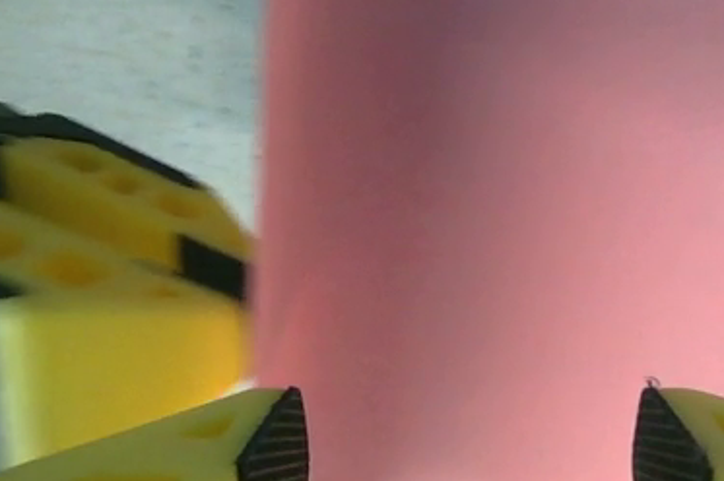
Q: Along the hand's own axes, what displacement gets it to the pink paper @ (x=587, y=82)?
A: right 2.7 centimeters; up 0.9 centimeters; forward 9.2 centimeters
